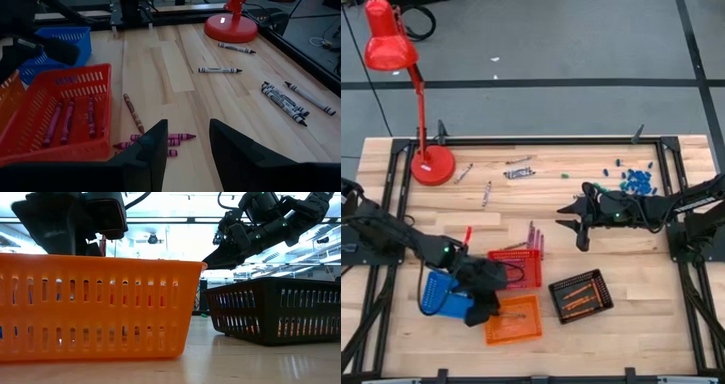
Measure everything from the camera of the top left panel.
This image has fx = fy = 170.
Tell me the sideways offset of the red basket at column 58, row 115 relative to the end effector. 19.3cm left.
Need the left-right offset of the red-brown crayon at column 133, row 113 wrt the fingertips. 7.5cm left.
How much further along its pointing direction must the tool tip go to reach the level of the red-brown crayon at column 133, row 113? 15.7cm.
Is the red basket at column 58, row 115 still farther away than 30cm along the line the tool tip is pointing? No.
